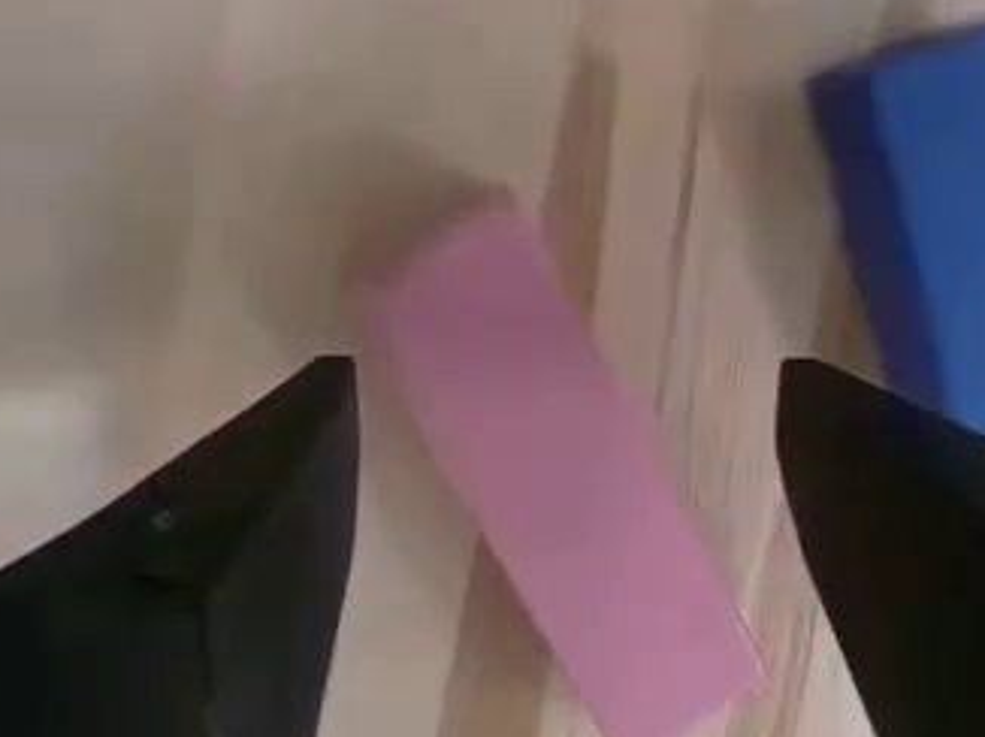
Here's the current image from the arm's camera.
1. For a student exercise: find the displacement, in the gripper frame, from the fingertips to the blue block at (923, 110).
right by 4.3 cm, up by 2.6 cm and forward by 2.7 cm
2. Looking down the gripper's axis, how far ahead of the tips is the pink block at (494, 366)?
approximately 0.8 cm
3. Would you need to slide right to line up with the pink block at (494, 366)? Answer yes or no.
no
